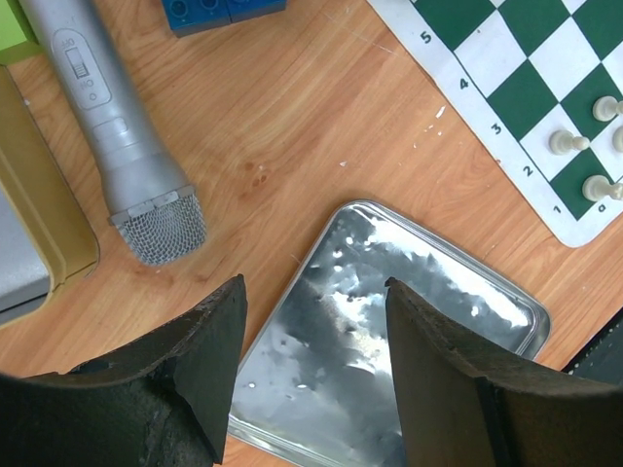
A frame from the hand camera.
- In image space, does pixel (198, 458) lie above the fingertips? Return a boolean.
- False.
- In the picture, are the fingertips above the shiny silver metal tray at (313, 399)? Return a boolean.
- True.
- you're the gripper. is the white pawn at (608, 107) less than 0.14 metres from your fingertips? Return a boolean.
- False
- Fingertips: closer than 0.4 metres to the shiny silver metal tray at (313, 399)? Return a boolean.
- True
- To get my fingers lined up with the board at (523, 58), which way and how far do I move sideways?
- Right 0.129 metres.
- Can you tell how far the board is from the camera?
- 0.264 metres.
